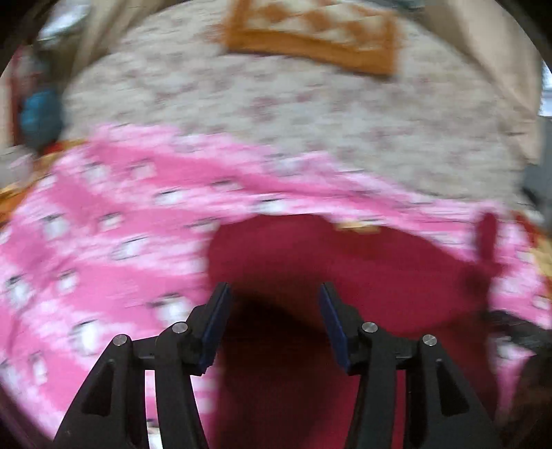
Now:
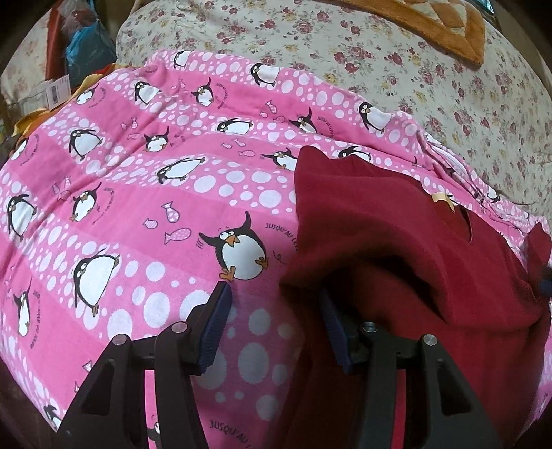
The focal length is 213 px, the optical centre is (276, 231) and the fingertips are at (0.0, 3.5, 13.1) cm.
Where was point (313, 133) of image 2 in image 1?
[234, 191]
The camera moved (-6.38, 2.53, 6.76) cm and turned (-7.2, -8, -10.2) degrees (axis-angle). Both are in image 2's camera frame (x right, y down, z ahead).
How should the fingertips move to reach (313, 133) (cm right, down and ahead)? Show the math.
In image 1: (234, 191)
Lens distortion: too large to triangulate
Estimated depth ≈ 30.2 cm
Right of the camera ≈ 5.8 cm
Down from the camera ≈ -15.2 cm
Offset = (right, down, depth) − fingertips = (5.8, -15.2, 30.2) − (0.0, 3.5, 13.1) = (5.8, -18.7, 17.1) cm
If I closed now, would that point be between the fingertips? no
